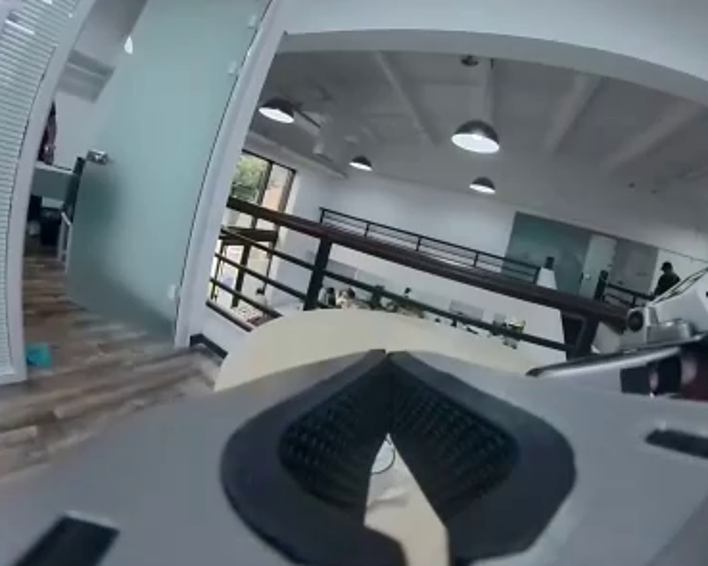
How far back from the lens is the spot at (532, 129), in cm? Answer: Close to 440.0 centimetres.
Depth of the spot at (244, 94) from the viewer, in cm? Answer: Roughly 141.8 centimetres from the viewpoint.
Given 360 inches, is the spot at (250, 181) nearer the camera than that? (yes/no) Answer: Yes.
